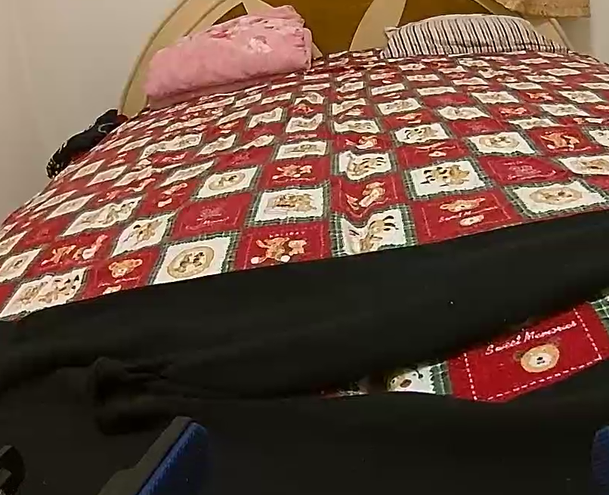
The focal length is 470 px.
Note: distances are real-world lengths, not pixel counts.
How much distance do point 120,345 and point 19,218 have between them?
2.286 feet

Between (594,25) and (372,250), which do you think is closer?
(372,250)

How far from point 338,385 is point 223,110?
3.580 feet

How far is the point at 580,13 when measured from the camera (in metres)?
1.577

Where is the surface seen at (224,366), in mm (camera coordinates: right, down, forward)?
(-53, 75, 291)

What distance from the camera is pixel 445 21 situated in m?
1.497

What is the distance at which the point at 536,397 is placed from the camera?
20.0 centimetres

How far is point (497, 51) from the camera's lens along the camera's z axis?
137.6 centimetres

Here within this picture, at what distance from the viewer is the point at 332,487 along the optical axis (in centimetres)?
20.8

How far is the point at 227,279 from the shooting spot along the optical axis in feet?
1.326

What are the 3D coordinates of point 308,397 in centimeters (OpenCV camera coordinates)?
(0.1, 8.8, 26.6)

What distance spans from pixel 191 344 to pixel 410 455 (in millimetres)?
185

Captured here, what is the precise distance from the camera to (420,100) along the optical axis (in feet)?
2.832

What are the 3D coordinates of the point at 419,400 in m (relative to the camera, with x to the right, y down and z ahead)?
(0.057, 0.078, 0.223)

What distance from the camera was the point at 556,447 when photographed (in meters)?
0.177

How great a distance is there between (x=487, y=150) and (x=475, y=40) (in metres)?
1.091

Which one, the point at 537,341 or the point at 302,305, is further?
the point at 302,305

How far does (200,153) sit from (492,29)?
1.165 m

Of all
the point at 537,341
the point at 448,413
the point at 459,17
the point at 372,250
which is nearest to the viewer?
the point at 448,413

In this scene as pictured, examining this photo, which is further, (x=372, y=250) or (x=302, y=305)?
(x=372, y=250)

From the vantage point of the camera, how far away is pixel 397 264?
357mm

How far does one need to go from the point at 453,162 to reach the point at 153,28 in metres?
1.783

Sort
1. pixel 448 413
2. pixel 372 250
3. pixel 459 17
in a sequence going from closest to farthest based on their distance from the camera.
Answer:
pixel 448 413
pixel 372 250
pixel 459 17
